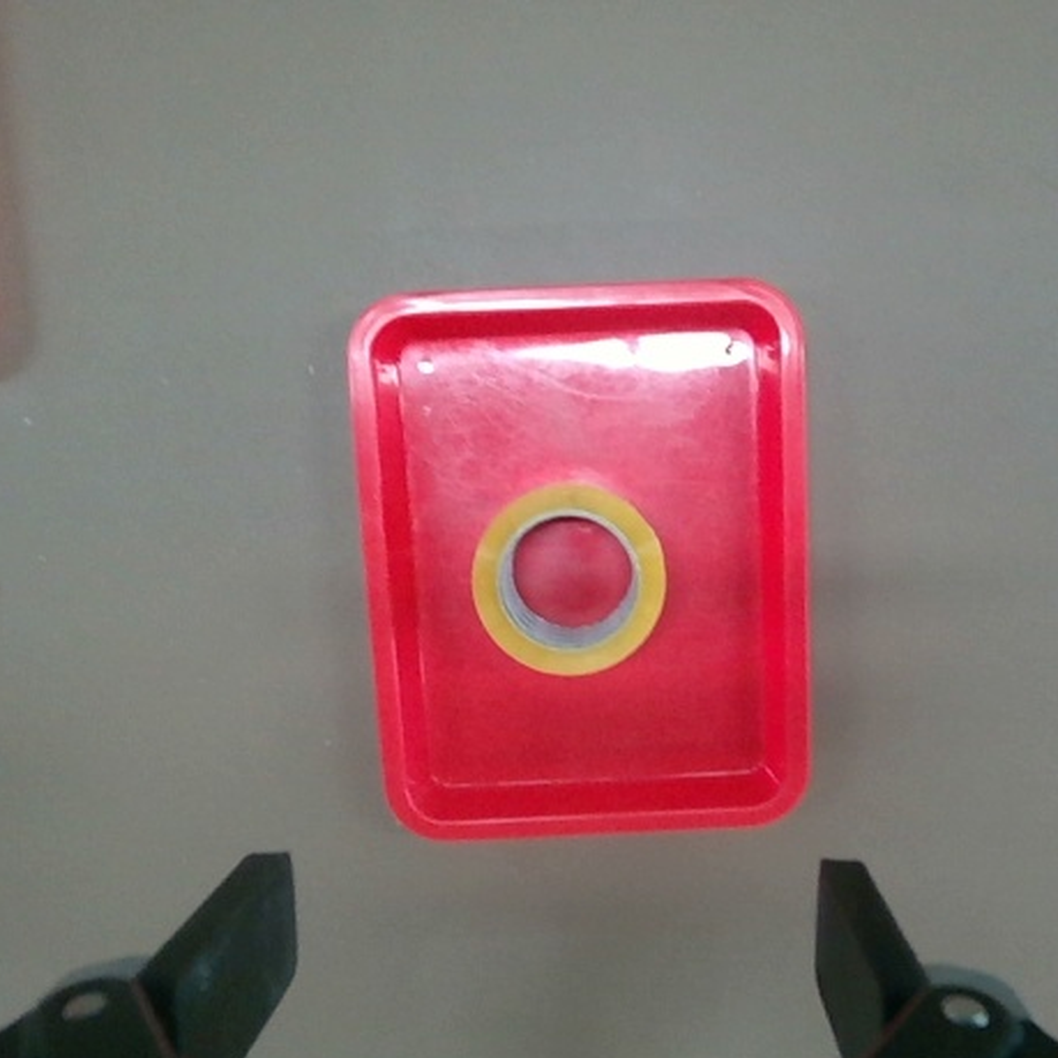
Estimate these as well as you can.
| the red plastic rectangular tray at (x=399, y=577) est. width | 26.4 centimeters |
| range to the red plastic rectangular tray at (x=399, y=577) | 54.5 centimeters |
